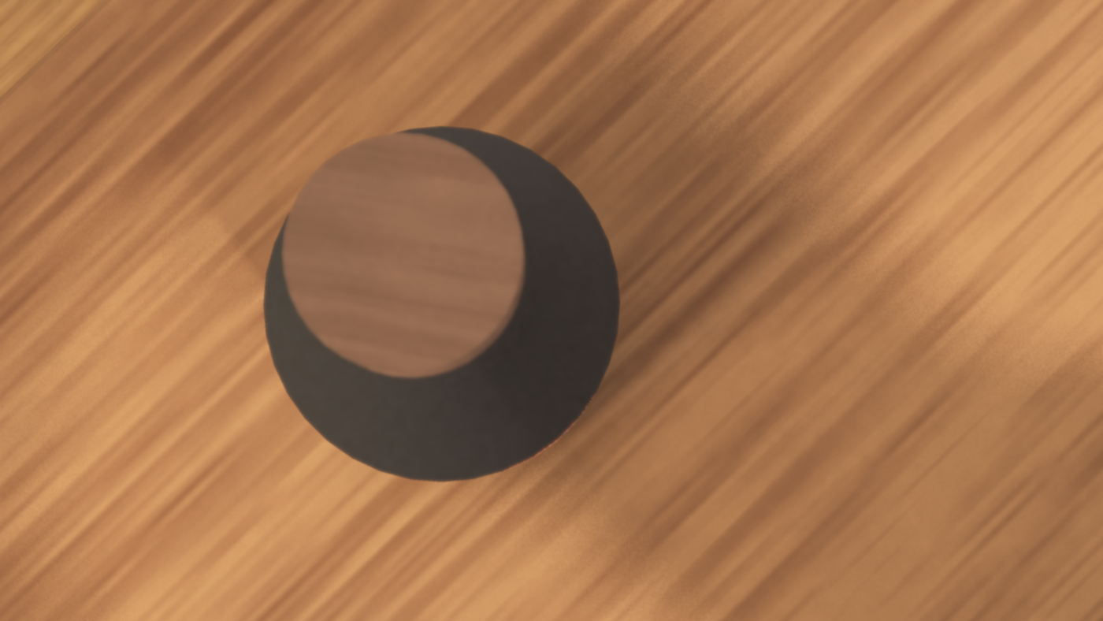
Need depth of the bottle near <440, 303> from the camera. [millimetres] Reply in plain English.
Roughly 266 mm from the viewpoint.
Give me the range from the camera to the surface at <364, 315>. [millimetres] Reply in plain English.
Depth: 266 mm.
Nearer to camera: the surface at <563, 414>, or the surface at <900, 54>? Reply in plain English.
The surface at <563, 414> is in front.
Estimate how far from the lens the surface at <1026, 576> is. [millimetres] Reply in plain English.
About 493 mm from the camera.
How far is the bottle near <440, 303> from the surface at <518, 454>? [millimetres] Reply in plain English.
Roughly 91 mm.
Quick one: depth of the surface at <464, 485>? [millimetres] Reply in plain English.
Looks like 495 mm.
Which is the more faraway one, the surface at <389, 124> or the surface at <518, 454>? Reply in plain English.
The surface at <389, 124> is further away.
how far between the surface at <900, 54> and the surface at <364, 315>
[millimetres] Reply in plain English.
Around 265 mm.
